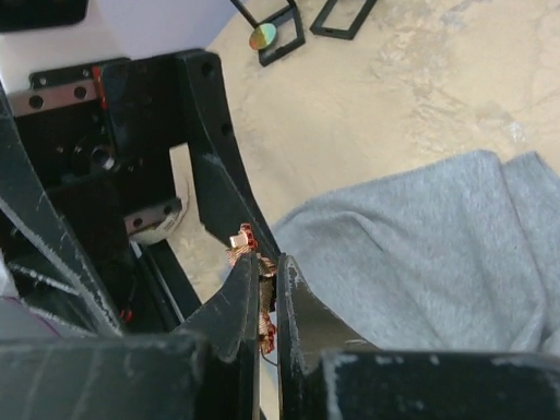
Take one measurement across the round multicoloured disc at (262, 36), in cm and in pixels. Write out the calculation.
True size ≈ 4.2 cm
Opposite edges: (252, 47), (274, 25)
Apparent size = √((274 − 252)² + (47 − 25)²) = 31 px
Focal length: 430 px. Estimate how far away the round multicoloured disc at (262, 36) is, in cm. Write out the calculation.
Depth = focal length × true size / apparent size = 430 × 4.2 / 31 = 58.3 cm
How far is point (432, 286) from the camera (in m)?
0.350
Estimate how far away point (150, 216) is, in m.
0.249
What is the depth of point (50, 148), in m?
0.201
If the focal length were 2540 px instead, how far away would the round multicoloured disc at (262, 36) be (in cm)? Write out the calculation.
Depth = focal length × true size / apparent size = 2540 × 4.2 / 31 = 344.1 cm
